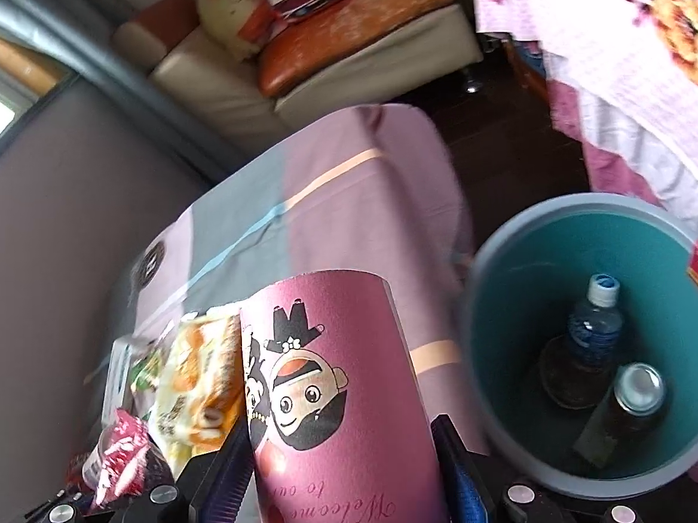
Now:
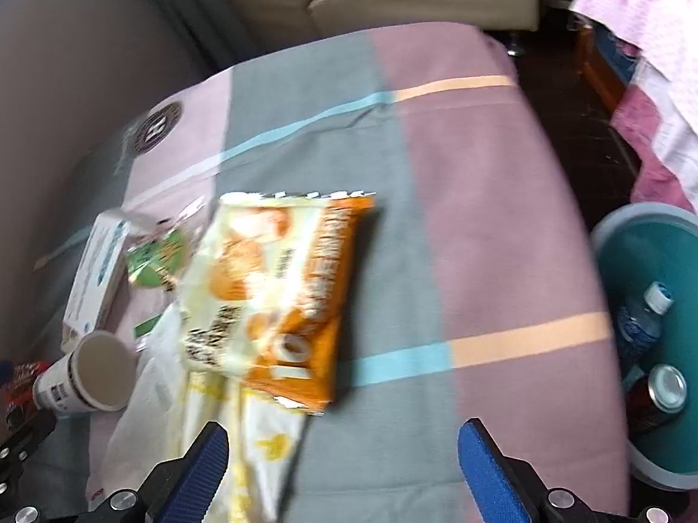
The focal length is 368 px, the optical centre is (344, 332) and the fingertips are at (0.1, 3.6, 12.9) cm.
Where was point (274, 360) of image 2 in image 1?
[200, 427]
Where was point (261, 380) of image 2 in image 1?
[196, 441]
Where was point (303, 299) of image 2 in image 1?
[216, 384]
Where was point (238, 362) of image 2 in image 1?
[183, 431]
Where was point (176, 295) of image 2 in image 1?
[156, 393]
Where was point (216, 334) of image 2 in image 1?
[173, 415]
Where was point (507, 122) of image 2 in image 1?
[363, 196]
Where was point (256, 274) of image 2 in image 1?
[195, 372]
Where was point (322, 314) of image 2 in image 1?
[227, 392]
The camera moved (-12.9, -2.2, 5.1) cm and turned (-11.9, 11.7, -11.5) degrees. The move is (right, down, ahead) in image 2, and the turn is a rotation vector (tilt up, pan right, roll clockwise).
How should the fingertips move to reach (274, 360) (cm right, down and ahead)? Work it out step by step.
In image 1: (200, 427)
Lens distortion: too large to triangulate
Depth ≈ 18.2 cm
Right of the camera = (x − centre x) × depth / focal length = (274 − 344) × 18.2 / 368 = -3.5 cm
Down from the camera = (y − centre y) × depth / focal length = (360 − 332) × 18.2 / 368 = 1.4 cm
Offset = (right, down, depth) − fingertips = (-3.5, 1.4, 18.2) − (0.1, 3.6, 12.9) = (-3.6, -2.2, 5.3) cm
If I closed now, would that point be between the fingertips? no
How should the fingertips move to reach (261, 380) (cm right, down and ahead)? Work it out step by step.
In image 1: (196, 441)
Lens distortion: too large to triangulate
Depth ≈ 18.5 cm
Right of the camera ≈ -4.3 cm
Down from the camera ≈ 2.5 cm
Offset = (right, down, depth) − fingertips = (-4.3, 2.5, 18.5) − (0.1, 3.6, 12.9) = (-4.4, -1.1, 5.6) cm
If I closed now, would that point be between the fingertips? no
